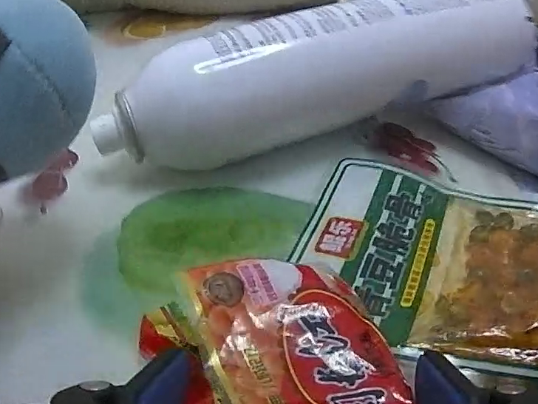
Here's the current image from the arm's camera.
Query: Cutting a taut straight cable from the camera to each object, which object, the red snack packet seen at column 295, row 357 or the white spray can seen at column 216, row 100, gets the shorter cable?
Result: the red snack packet
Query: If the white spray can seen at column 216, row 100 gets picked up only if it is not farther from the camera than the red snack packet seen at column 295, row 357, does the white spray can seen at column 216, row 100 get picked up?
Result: no
